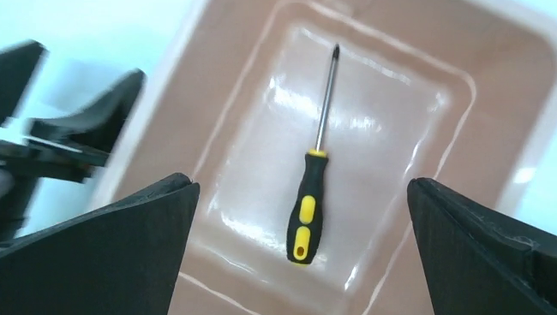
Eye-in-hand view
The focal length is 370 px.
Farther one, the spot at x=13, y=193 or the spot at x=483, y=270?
I think the spot at x=13, y=193.
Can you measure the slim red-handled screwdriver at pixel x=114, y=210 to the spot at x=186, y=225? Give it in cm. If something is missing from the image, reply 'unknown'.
unknown
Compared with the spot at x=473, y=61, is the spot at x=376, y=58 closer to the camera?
No.
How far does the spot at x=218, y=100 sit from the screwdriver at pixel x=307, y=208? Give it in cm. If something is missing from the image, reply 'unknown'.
11.9 cm or so.
